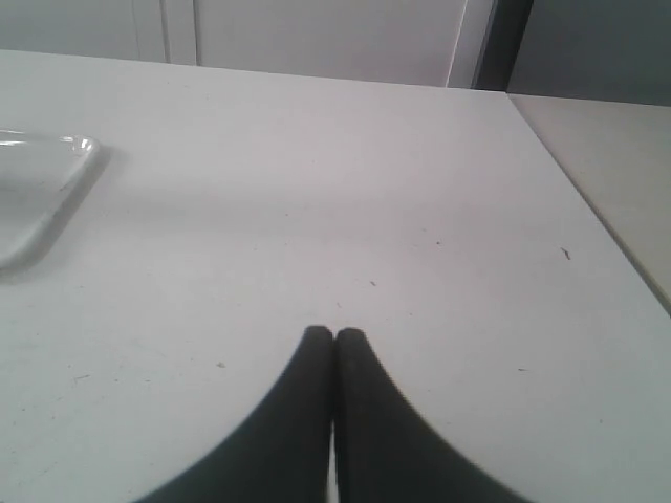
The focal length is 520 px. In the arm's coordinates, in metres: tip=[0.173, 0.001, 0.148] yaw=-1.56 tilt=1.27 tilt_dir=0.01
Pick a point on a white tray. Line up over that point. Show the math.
White tray: pixel (43, 168)
Spot straight below the gripper: below the image
Error right in the image ≈ -0.244 m
Error up in the image ≈ 0.315 m
Image right, in the arm's axes = (cos(yaw), sin(yaw)) = (cos(-1.56), sin(-1.56)) = (0.011, -1.000)
Image up, in the arm's axes = (-sin(yaw), cos(yaw)) = (1.000, 0.011)
Move = error right × image right + error up × image up = -0.244 × (0.011, -1.000) + 0.315 × (1.000, 0.011) = (0.312, 0.247) m
Target = tip + move = (0.173, 0.001) + (0.312, 0.247) = (0.485, 0.248) m
Distance to move = √(0.312² + 0.247²) = 0.398 m
Lined up before the move (within 0.02 m)? 0.398 ≥ 0.02, so no
